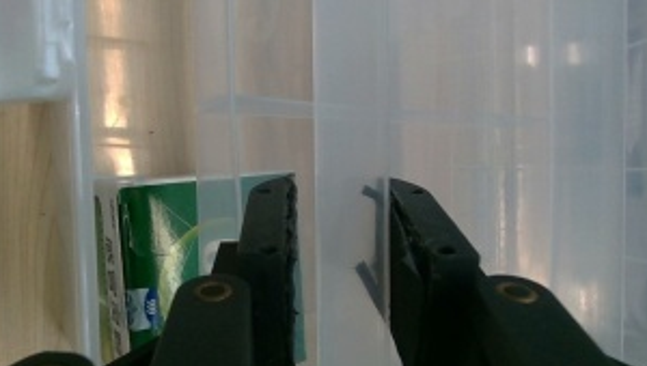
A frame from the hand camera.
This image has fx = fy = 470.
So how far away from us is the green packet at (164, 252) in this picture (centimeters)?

16.7

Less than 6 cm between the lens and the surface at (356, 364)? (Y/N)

N.

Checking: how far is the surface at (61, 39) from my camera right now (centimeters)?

12.9

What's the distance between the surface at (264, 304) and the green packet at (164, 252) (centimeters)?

10.1

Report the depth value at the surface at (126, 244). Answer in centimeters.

16.0

